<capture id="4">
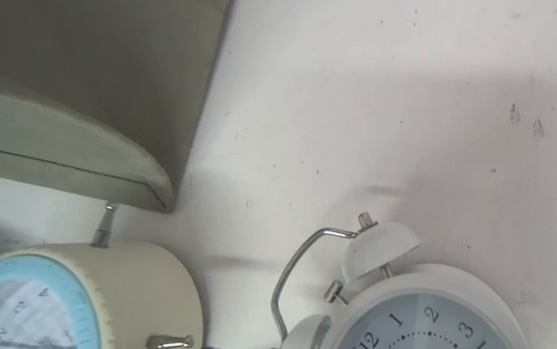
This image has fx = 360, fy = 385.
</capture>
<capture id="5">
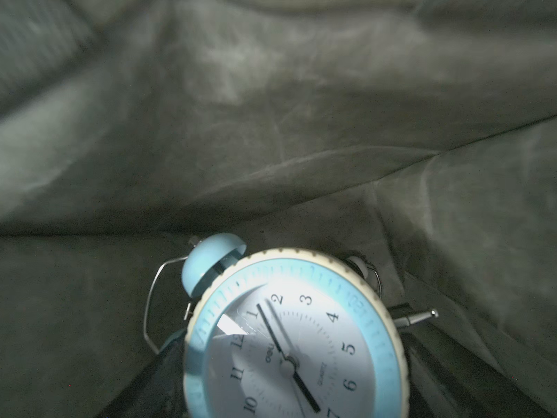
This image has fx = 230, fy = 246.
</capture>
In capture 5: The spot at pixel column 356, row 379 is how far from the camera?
7.4 centimetres
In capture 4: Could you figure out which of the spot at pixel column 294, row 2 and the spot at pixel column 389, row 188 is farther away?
the spot at pixel column 294, row 2
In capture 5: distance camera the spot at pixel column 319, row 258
7.5 centimetres
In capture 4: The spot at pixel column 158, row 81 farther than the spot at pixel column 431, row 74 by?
3.2 centimetres
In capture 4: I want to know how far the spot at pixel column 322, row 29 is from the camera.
20.7 centimetres
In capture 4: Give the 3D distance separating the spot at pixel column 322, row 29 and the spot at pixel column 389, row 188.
9.8 centimetres
